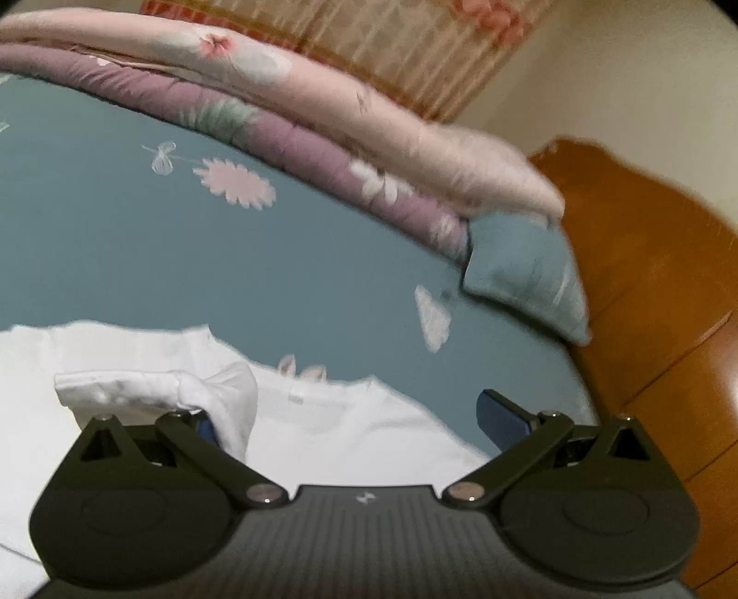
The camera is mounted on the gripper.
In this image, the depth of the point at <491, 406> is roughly 0.130 meters.
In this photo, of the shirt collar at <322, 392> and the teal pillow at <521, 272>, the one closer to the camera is the shirt collar.
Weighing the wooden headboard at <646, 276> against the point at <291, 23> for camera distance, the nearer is the wooden headboard at <646, 276>.
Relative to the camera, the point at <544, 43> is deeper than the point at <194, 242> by 1.246 meters.
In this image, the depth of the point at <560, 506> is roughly 0.051 meters.
